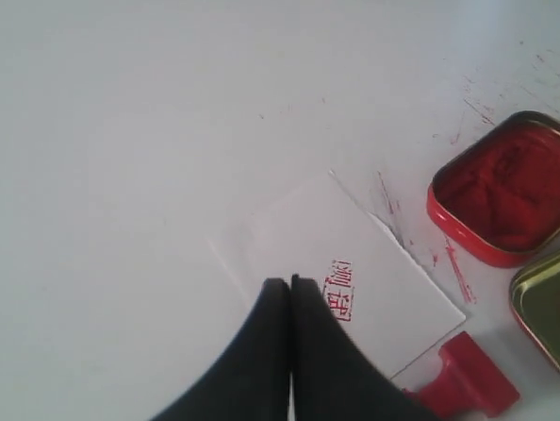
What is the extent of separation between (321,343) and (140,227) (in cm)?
26.6

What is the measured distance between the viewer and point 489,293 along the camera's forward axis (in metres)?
0.29

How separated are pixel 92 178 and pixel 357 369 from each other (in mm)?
323

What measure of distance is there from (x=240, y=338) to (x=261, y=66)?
379mm

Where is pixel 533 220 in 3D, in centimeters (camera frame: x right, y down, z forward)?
(16.8, 0.6, 31.0)

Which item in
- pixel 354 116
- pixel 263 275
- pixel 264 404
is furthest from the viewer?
pixel 354 116

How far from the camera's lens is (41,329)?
290mm

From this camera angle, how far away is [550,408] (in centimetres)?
25.6

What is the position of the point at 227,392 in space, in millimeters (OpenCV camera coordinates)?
(-8, 27, 71)

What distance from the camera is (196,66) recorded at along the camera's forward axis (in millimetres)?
434

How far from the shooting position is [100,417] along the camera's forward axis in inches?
10.27

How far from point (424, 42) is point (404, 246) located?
237 millimetres

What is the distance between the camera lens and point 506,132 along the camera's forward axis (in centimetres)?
35.1

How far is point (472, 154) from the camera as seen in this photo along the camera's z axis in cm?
33.7

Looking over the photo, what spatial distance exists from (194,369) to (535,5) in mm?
485

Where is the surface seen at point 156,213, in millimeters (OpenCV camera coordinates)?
(-89, 2, 337)

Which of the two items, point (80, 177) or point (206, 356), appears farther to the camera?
point (80, 177)

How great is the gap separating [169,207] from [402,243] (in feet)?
0.55

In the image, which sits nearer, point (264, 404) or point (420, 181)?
point (264, 404)

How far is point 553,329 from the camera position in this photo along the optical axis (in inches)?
11.05

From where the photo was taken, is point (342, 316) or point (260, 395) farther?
point (342, 316)

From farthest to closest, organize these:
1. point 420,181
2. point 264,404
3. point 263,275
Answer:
point 420,181, point 263,275, point 264,404

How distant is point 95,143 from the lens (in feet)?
1.24
